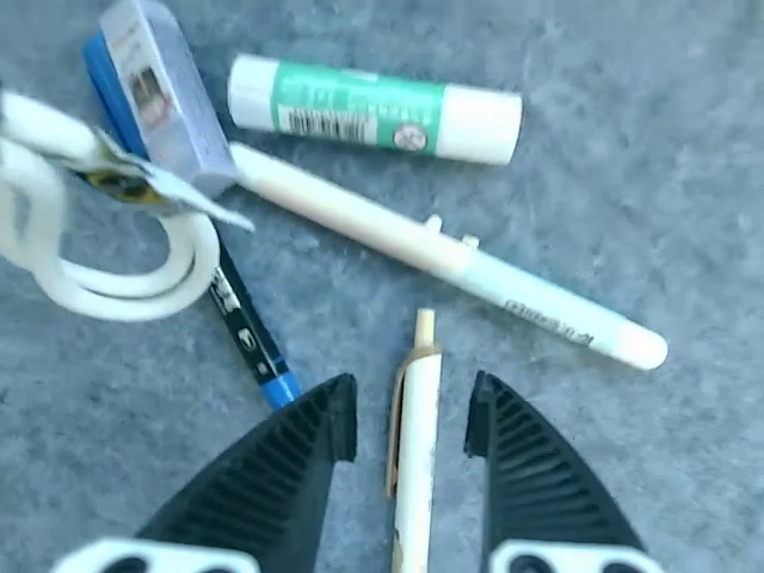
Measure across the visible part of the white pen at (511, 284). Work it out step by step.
Real size ≈ 13.7 cm
Opposite edges: (233, 155), (665, 356)
Apparent size = √((665 − 233)² + (356 − 155)²) = 476 px
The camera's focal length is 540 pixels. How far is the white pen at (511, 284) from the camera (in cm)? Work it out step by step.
Distance = focal length × real size / apparent size = 540 × 13.7 / 476 = 15.5 cm
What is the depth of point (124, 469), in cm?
16.7
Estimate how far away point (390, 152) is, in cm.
16.7
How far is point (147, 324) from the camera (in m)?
0.167
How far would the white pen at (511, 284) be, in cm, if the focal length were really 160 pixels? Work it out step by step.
Distance = focal length × real size / apparent size = 160 × 13.7 / 476 = 4.6 cm
